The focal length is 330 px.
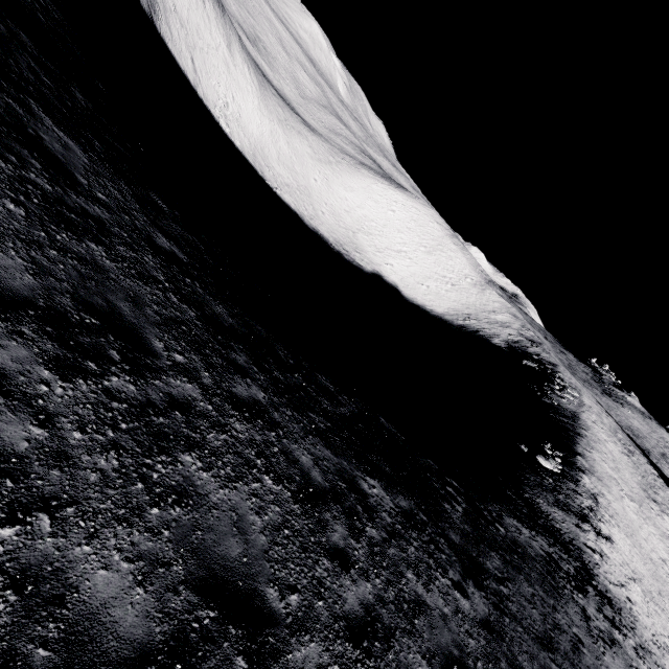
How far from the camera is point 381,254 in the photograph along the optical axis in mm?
76500

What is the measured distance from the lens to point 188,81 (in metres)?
45.8

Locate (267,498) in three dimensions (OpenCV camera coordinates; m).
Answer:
(-1.11, 2.68, 5.48)

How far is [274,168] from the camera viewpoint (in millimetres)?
64562

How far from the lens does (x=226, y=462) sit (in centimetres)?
526

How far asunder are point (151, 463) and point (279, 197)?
2560 inches

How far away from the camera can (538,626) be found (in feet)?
36.7

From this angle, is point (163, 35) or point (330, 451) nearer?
point (330, 451)

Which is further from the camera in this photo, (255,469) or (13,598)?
(255,469)

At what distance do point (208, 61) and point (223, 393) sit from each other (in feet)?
208

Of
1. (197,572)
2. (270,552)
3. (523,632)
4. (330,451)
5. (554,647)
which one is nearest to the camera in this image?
(197,572)

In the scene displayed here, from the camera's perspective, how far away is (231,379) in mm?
6695

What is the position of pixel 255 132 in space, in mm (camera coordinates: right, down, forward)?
(-14562, -37321, 61719)

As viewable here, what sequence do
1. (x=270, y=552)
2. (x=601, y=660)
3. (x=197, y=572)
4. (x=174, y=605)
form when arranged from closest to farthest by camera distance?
(x=174, y=605)
(x=197, y=572)
(x=270, y=552)
(x=601, y=660)

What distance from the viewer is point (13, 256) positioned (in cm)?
447

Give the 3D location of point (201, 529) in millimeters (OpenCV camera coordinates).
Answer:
(-1690, 2472, 4242)

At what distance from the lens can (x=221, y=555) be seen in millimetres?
4238

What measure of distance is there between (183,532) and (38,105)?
29.9 feet

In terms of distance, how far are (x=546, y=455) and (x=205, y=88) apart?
210 feet

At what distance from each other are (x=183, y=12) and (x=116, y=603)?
64623mm

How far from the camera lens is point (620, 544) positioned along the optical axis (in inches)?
1156

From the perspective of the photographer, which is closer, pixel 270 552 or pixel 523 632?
pixel 270 552

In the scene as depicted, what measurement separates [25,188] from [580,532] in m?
33.9
